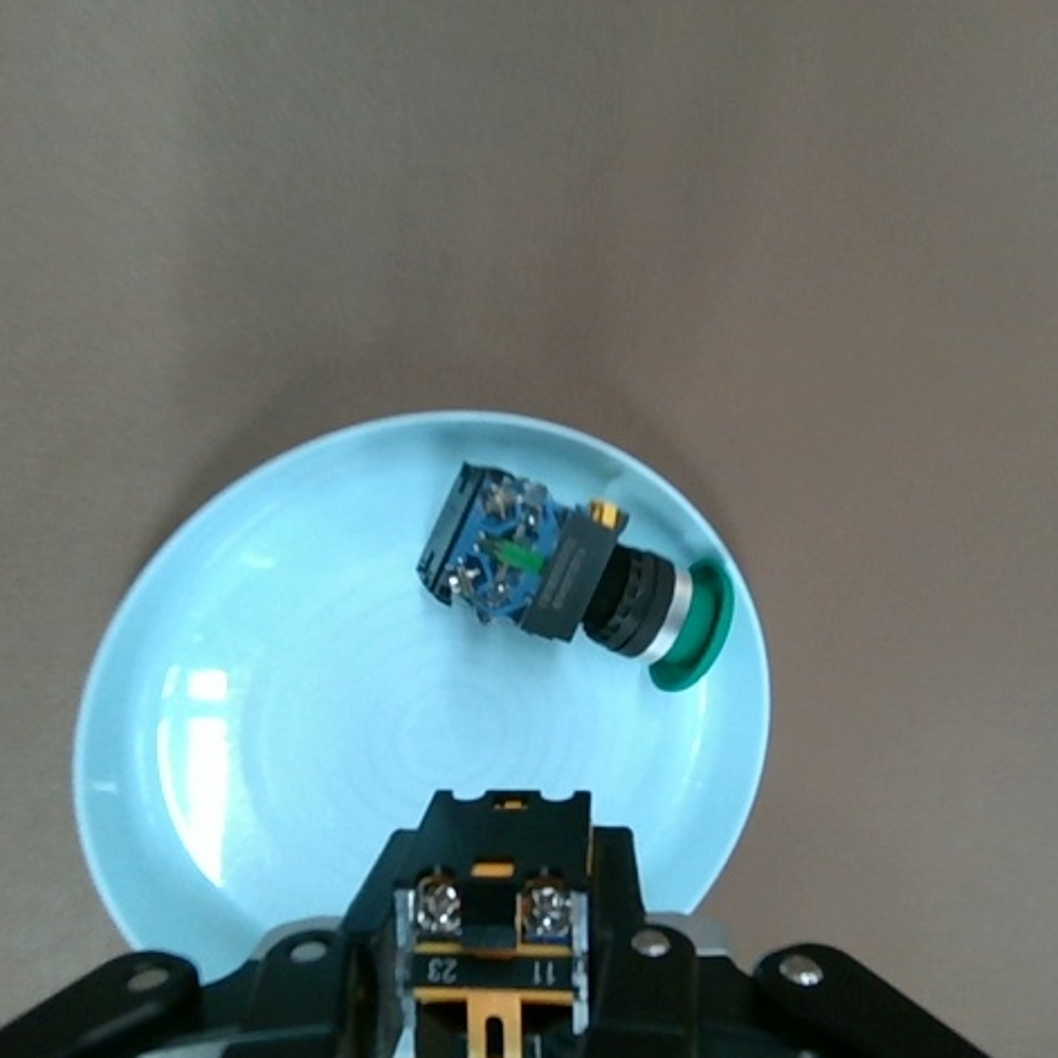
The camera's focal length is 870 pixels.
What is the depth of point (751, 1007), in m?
0.11
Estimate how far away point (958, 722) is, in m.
0.30
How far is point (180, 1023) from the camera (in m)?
0.11
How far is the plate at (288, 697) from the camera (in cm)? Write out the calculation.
True size ~ 17.6 cm
Opposite edges: (74, 728), (759, 633)
Apparent size = sqrt((759 - 74)**2 + (728 - 633)**2) = 692 px
Depth = focal length * true size / apparent size = 870 * 17.6 / 692 = 22.1 cm
